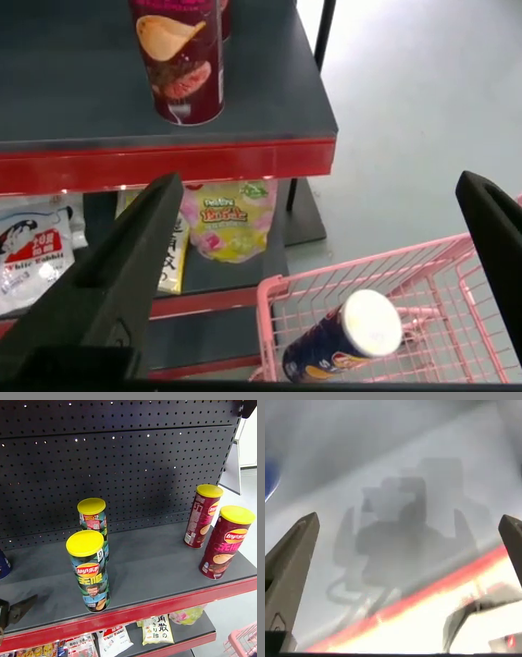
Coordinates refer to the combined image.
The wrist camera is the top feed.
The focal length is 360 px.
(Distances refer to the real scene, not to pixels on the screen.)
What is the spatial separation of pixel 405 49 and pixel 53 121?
6.744 ft

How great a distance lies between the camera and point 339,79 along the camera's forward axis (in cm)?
178.8

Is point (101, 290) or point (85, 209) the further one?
point (85, 209)

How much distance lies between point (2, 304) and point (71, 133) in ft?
1.574

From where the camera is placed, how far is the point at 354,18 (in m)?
2.081

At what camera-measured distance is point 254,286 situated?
2.203 feet

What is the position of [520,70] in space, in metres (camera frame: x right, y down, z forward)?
(1.458, -0.710, 1.921)

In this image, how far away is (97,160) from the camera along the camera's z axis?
1.064ft

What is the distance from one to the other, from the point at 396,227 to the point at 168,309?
955mm

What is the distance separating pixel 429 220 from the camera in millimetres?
1355

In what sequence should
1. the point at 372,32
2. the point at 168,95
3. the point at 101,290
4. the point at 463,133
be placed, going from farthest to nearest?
the point at 372,32, the point at 463,133, the point at 168,95, the point at 101,290

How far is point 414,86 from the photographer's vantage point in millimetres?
1790

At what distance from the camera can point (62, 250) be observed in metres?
0.671

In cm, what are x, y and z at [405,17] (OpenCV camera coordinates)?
(88.4, -110.1, 215.8)

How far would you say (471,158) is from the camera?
5.046ft

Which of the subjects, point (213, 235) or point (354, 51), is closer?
point (213, 235)

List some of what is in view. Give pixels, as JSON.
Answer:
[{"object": "cart", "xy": [446, 316]}]

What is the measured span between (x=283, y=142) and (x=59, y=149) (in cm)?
19.3
